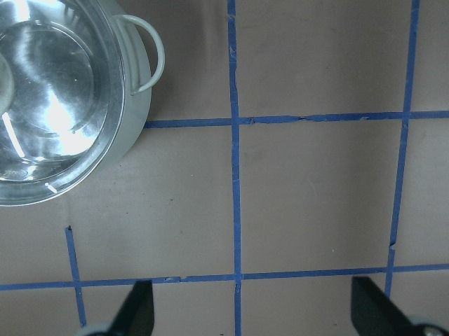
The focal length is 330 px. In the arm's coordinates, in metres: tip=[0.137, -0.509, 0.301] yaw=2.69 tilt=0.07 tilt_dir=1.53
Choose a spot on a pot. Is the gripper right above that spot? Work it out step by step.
Pot: at (77, 80)
Going straight down, the gripper lands at: (228, 171)
Offset right in the image ≈ -0.178 m
Offset up in the image ≈ 0.125 m
Image right, in the arm's axes = (cos(yaw), sin(yaw)) = (cos(2.69), sin(2.69)) = (-0.900, 0.436)
Image up, in the arm's axes = (-sin(yaw), cos(yaw)) = (-0.436, -0.900)
Move = offset right × image right + offset up × image up = -0.178 × (-0.900, 0.436) + 0.125 × (-0.436, -0.900) = (0.106, -0.190) m
Goal = tip + move = (0.137, -0.509) + (0.106, -0.190) = (0.243, -0.699) m
Distance to move = √(0.106² + (-0.190)²) = 0.218 m
Lined up (within 0.02 m)? 0.218 ≥ 0.02, so no
